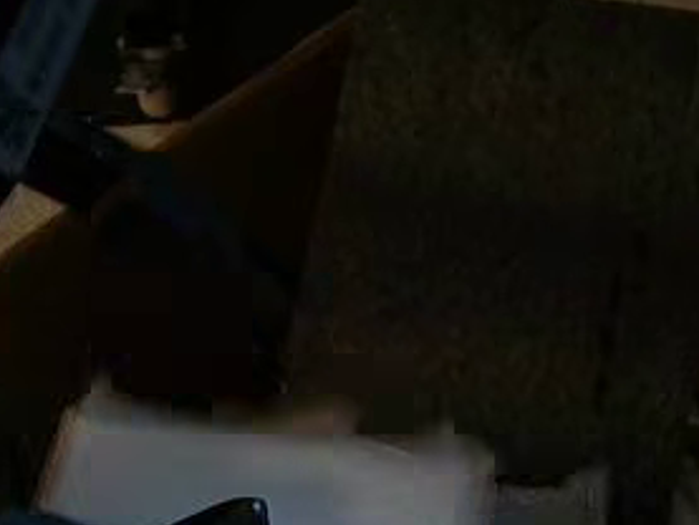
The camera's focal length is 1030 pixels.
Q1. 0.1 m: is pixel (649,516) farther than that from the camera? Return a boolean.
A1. true

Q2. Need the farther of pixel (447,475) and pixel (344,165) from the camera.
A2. pixel (344,165)

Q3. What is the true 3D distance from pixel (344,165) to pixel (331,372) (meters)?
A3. 0.073 m

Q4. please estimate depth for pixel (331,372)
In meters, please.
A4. 0.325 m

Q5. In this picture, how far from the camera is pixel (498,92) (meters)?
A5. 0.351 m

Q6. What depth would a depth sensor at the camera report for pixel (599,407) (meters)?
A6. 0.305 m

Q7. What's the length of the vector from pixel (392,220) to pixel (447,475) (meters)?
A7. 0.116 m

